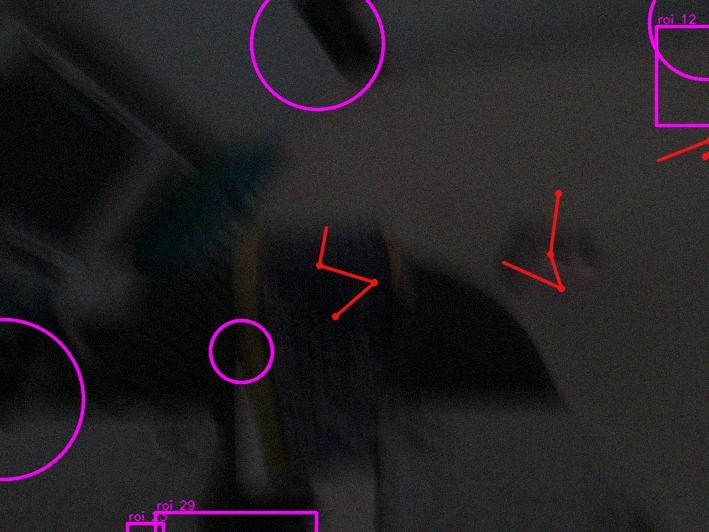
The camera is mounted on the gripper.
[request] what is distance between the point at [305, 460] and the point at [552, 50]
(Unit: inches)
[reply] 19.7in.
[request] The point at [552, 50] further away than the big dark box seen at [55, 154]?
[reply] No.
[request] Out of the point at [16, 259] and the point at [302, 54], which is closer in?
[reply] The point at [302, 54].
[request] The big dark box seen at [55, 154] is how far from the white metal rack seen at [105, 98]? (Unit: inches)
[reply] 7.3in.
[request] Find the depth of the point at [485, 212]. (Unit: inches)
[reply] 15.2in.
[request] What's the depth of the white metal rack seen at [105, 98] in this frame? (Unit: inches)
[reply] 42.2in.
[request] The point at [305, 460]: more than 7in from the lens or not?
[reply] No.
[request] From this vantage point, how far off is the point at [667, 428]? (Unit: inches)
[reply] 9.6in.
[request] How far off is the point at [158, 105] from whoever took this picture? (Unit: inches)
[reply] 51.8in.
